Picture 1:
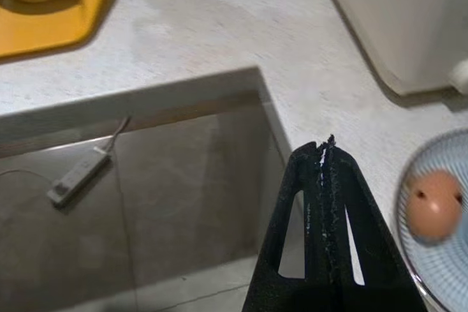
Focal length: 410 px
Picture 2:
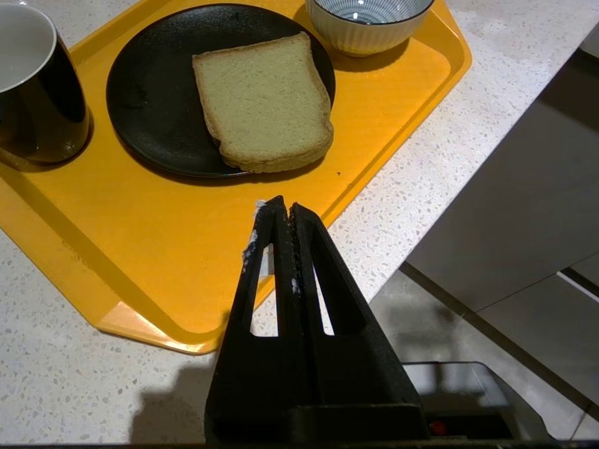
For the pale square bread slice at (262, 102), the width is 0.103 m.
